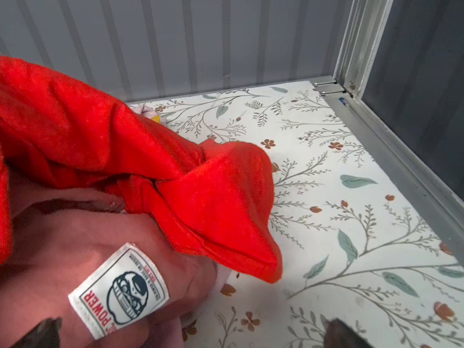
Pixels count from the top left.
<question>left or right: which way must the white label shift to be centred horizontally in the frame?</question>
<answer>right</answer>
<question>Would the fingertips undershoot the level of the white label were the gripper moved 74 millimetres forward along its axis? Reply YES or NO.</question>
<answer>NO</answer>
